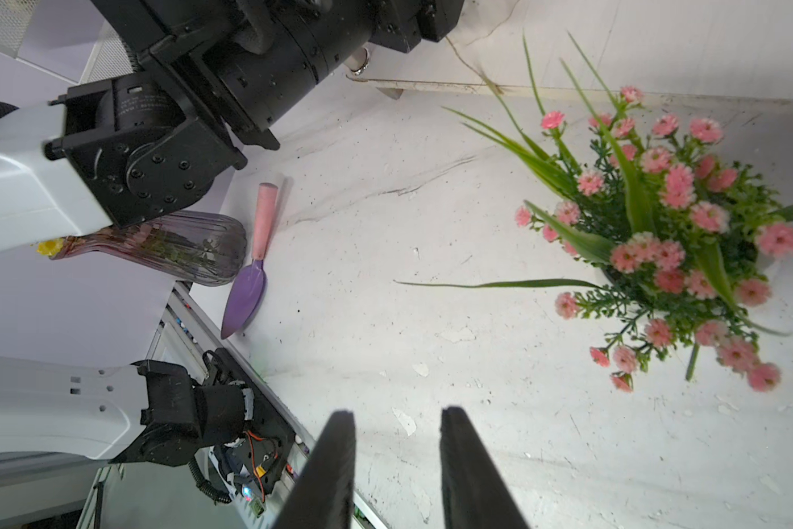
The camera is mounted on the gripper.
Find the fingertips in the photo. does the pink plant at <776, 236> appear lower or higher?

In the photo, the pink plant at <776, 236> appears higher than the fingertips.

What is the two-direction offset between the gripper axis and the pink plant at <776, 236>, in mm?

You'd move 125 mm right and 25 mm up.

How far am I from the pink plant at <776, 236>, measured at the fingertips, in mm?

About 136 mm straight-line.

